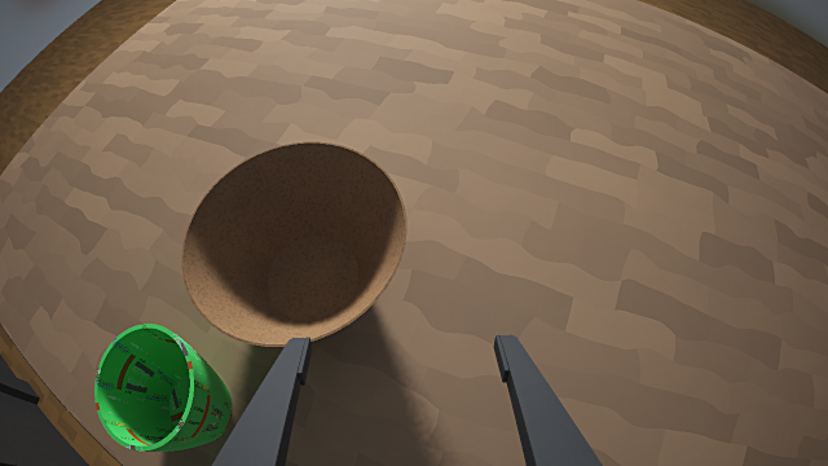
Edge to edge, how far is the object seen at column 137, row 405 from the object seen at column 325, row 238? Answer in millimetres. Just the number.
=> 22
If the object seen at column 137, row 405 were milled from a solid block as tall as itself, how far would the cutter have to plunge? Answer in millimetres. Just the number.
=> 81
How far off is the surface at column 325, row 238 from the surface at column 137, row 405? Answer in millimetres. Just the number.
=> 221
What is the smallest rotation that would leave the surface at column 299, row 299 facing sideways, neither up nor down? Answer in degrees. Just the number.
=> 90
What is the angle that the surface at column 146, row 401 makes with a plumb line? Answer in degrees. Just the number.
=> 11
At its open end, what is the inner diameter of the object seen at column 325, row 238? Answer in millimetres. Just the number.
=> 169
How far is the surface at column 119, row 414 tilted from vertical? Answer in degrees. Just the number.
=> 5
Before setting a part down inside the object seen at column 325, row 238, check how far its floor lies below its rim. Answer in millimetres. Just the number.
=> 77
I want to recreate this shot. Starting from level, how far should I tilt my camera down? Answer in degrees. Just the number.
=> 58
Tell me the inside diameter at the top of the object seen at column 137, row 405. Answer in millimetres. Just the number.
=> 82
